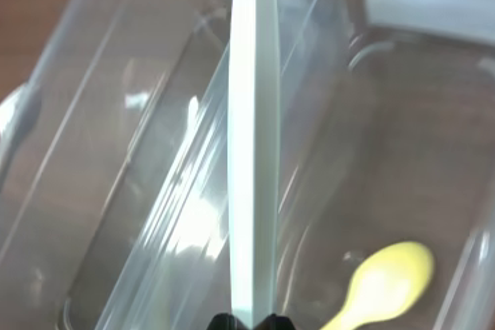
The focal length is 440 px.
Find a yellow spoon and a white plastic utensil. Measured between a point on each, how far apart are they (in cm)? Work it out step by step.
Yellow spoon: pixel (376, 291), depth ≈ 21.9 cm
White plastic utensil: pixel (256, 138), depth ≈ 9.4 cm
Gap across the image ≈ 9.1 cm
Depth gap = 21.9 − 9.4 = 12.5 cm
Straight-line distance = √(gap across the image² + depth gap²) = √(9.1² + 12.5²) = 15.5 cm
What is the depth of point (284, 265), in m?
0.279
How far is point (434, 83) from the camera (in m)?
0.273
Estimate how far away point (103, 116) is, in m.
0.376
